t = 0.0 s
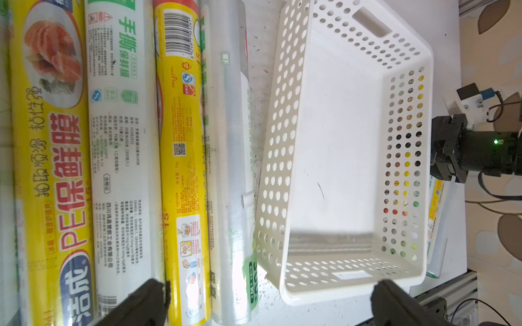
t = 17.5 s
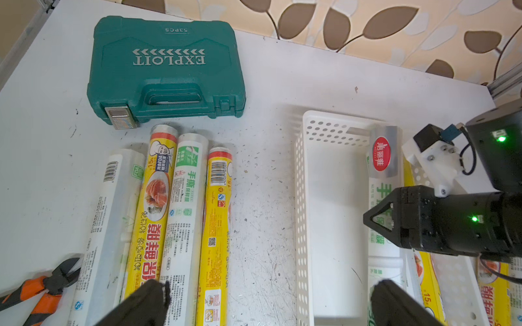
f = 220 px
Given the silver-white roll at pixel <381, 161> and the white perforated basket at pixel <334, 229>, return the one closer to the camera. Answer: the silver-white roll
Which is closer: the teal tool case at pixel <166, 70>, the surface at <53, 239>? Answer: the surface at <53, 239>
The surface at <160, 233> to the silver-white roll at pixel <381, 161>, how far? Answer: ~13.0 inches
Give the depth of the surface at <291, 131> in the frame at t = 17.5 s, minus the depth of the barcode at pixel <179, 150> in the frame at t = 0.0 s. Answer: 9.7 inches
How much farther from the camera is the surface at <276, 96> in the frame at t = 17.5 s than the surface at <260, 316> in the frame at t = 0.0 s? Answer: 8.1 inches
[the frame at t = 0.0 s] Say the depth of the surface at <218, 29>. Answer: ~8.3 inches
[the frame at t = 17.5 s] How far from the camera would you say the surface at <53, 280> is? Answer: ~11.0 inches
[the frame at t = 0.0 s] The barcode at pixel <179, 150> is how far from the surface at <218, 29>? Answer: ~4.5 inches
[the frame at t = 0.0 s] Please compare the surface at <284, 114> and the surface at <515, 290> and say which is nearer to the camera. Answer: the surface at <284, 114>
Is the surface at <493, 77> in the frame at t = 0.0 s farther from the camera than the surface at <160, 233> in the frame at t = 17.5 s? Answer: yes
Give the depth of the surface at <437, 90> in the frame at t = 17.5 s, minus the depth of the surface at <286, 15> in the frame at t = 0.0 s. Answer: 11.4 inches
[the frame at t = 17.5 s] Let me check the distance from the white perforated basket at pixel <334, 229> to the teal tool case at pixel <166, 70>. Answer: ~15.3 inches
